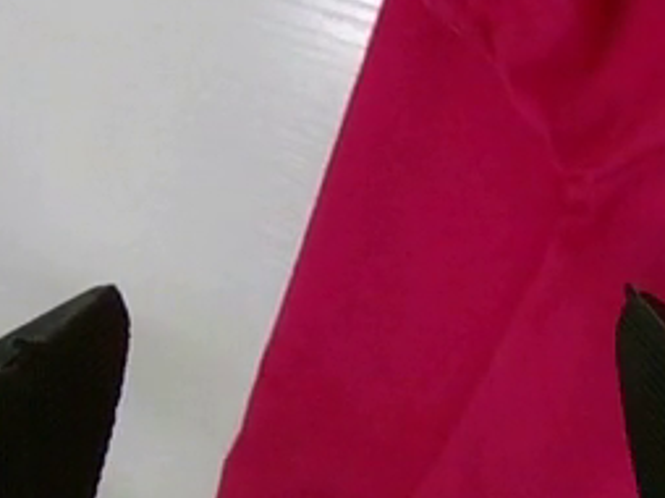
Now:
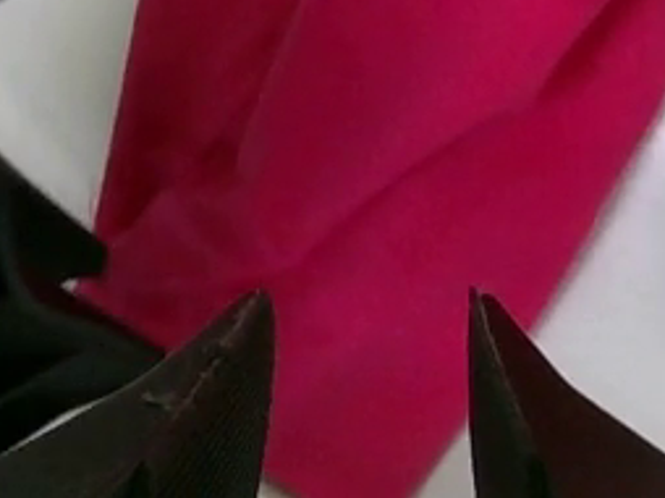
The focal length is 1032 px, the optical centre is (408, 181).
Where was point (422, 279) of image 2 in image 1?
out of view
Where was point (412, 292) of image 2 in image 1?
out of view
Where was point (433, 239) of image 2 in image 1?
out of view
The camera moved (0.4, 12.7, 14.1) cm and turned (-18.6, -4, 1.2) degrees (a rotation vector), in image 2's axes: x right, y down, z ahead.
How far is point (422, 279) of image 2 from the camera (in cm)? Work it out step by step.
Match in image 1: out of view, so can't triangulate
Estimated depth: about 25.7 cm
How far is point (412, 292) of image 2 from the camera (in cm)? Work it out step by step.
Match in image 1: out of view, so can't triangulate
Estimated depth: about 26.0 cm
